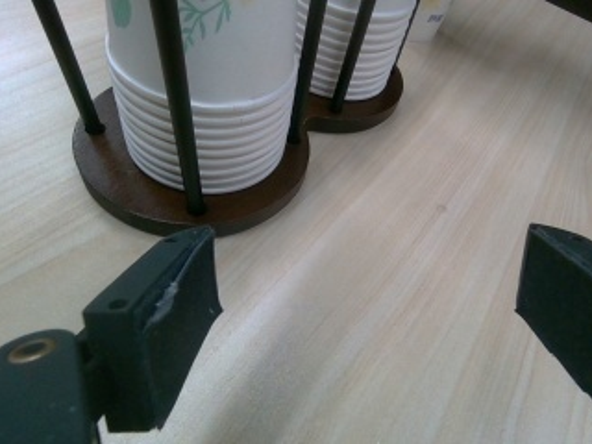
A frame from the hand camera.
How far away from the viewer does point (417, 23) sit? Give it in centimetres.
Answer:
~31.4 centimetres.
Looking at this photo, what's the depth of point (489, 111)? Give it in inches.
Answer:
~10.9 inches.
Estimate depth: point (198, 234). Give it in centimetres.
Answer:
~9.6 centimetres.
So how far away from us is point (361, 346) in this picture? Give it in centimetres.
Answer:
~15.7 centimetres.
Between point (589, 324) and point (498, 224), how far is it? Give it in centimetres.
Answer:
~15.4 centimetres.
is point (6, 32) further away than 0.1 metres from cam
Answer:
Yes.
